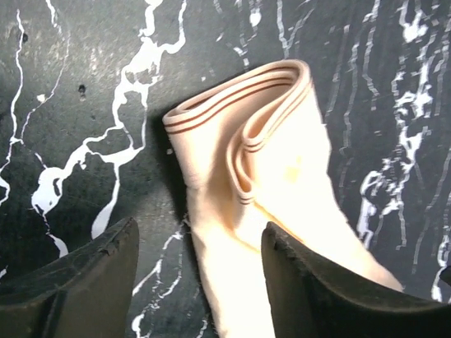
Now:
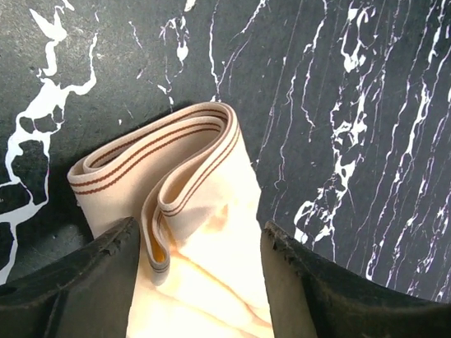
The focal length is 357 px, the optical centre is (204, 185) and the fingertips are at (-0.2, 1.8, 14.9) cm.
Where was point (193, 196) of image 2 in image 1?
[273, 136]
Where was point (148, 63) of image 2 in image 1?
[227, 27]
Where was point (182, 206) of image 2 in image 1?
[264, 142]
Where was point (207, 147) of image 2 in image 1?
[283, 93]
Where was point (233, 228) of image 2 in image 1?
[305, 180]
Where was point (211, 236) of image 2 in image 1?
[285, 184]
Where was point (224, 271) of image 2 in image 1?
[298, 223]
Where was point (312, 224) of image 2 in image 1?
[379, 196]
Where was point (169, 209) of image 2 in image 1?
[252, 143]
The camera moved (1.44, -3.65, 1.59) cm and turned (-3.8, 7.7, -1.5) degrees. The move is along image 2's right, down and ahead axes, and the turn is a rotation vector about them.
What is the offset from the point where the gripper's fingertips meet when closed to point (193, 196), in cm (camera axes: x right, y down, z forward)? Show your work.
Same point in image 1: (273, 136)
Lens distortion: small
Without the rotation = (273, 136) rotated by (3.8, -7.7, 1.5) degrees = (226, 114)
Parallax in y = 114 − 196 = -82 px
Pixels from centre = 114 − 185 = -71 px
Depth = (focal length × move down − pixels from centre × move ahead) / parallax = (357 × (-3.65) − (-71) × 1.59) / (-82) = (-1303.05 − (-112.89)) / (-82) = -1190.16 / (-82) = 14.5 cm
Right of the camera = (x − centre x) × depth / focal length = (193 − 204) × 14.5 / 357 = -0.4 cm
Down from the camera = (y − centre y) × depth / focal length = (196 − 185) × 14.5 / 357 = 0.4 cm
Offset = (right, down, depth) − fingertips = (-0.4, 0.4, 14.5) − (-0.2, 1.8, 14.9) = (-0.2, -1.4, -0.4) cm
Between the fingers? maybe
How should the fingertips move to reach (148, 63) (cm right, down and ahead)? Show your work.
Same point in image 1: (227, 27)
Lens distortion: small
Without the rotation = (227, 27) rotated by (3.8, -7.7, 1.5) degrees = (183, -2)
Parallax in y = -2 − 63 = -65 px
Pixels from centre = -2 − 185 = -187 px
Depth = (focal length × move down − pixels from centre × move ahead) / parallax = (357 × (-3.65) − (-187) × 1.59) / (-65) = (-1303.05 − (-297.33)) / (-65) = -1005.72 / (-65) = 15.5 cm
Right of the camera = (x − centre x) × depth / focal length = (148 − 204) × 15.5 / 357 = -2.4 cm
Down from the camera = (y − centre y) × depth / focal length = (63 − 185) × 15.5 / 357 = -5.3 cm
Offset = (right, down, depth) − fingertips = (-2.4, -5.3, 15.5) − (-0.2, 1.8, 14.9) = (-2.2, -7.1, 0.6) cm
Between the fingers? no
